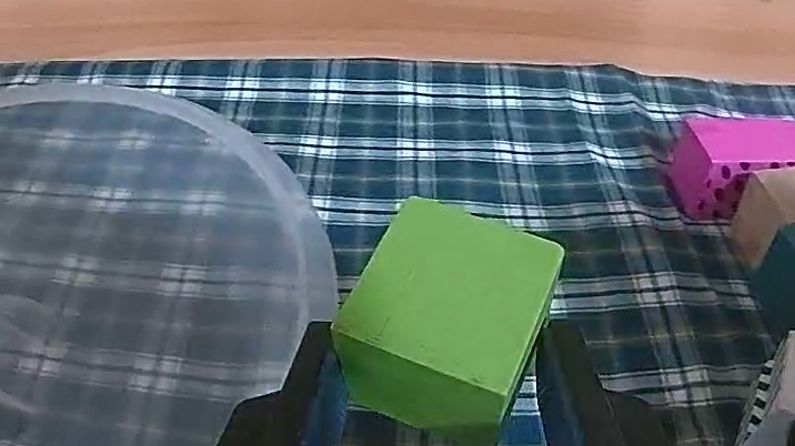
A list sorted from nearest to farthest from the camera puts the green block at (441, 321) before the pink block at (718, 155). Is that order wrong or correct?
Correct.
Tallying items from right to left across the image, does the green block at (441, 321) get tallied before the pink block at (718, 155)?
No.
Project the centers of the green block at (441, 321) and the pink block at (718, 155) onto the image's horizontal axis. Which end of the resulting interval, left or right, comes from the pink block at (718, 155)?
Right.
